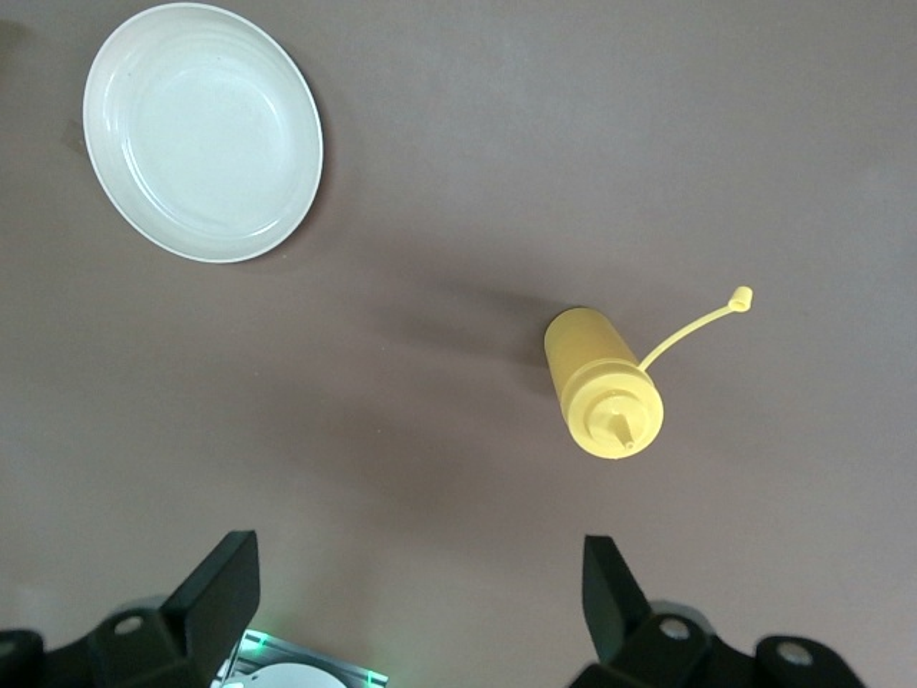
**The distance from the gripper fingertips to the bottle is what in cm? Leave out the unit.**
22.5

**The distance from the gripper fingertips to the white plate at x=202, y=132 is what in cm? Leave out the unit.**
44.2

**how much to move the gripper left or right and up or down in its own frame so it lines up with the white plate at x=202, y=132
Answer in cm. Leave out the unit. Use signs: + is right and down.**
[-20.7, -20.5]

